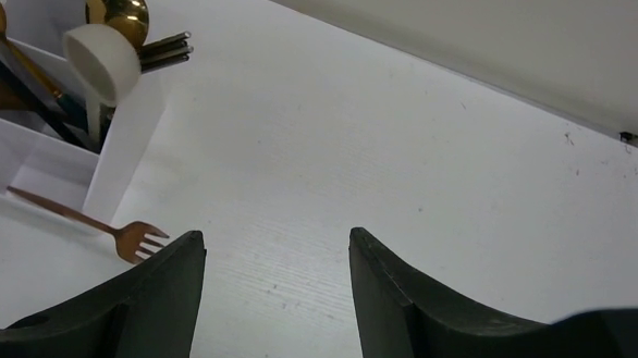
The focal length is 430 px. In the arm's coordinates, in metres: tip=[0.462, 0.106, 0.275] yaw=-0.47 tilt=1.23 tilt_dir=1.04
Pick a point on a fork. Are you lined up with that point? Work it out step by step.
Fork: at (131, 237)
Going straight down, the gripper lands at: (236, 300)
Offset right in the picture ≈ -0.074 m
Offset up in the picture ≈ 0.029 m
Picture right, in the arm's axes = (cos(yaw), sin(yaw)) = (cos(-0.47), sin(-0.47)) = (0.892, -0.453)
Picture up, in the arm's axes = (-sin(yaw), cos(yaw)) = (0.453, 0.892)
Move = offset right × picture right + offset up × picture up = -0.074 × (0.892, -0.453) + 0.029 × (0.453, 0.892) = (-0.053, 0.059) m
New position = tip + move = (0.462, 0.106) + (-0.053, 0.059) = (0.409, 0.165) m
Length of the move = √((-0.053)² + 0.059²) = 0.079 m
Lined up (within 0.02 m)? 0.079 ≥ 0.02, so no
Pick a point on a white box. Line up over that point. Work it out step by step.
White box: at (10, 148)
Going straight down, the gripper lands at: (236, 300)
Offset right in the picture ≈ -0.189 m
Offset up in the picture ≈ 0.113 m
Picture right, in the arm's axes = (cos(yaw), sin(yaw)) = (cos(-0.47), sin(-0.47)) = (0.892, -0.453)
Picture up, in the arm's axes = (-sin(yaw), cos(yaw)) = (0.453, 0.892)
Move = offset right × picture right + offset up × picture up = -0.189 × (0.892, -0.453) + 0.113 × (0.453, 0.892) = (-0.117, 0.186) m
New position = tip + move = (0.462, 0.106) + (-0.117, 0.186) = (0.345, 0.292) m
Length of the move = √((-0.117)² + 0.186²) = 0.220 m
Lined up to begin with (within 0.02 m)? 0.220 ≥ 0.02, so no
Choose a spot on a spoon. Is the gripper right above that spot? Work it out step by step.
Spoon: at (117, 5)
Going straight down, the gripper lands at: (236, 300)
Offset right in the picture ≈ -0.087 m
Offset up in the picture ≈ 0.153 m
Picture right, in the arm's axes = (cos(yaw), sin(yaw)) = (cos(-0.47), sin(-0.47)) = (0.892, -0.453)
Picture up, in the arm's axes = (-sin(yaw), cos(yaw)) = (0.453, 0.892)
Move = offset right × picture right + offset up × picture up = -0.087 × (0.892, -0.453) + 0.153 × (0.453, 0.892) = (-0.008, 0.176) m
New position = tip + move = (0.462, 0.106) + (-0.008, 0.176) = (0.454, 0.282) m
Length of the move = √((-0.008)² + 0.176²) = 0.176 m
Lined up (within 0.02 m)? 0.176 ≥ 0.02, so no
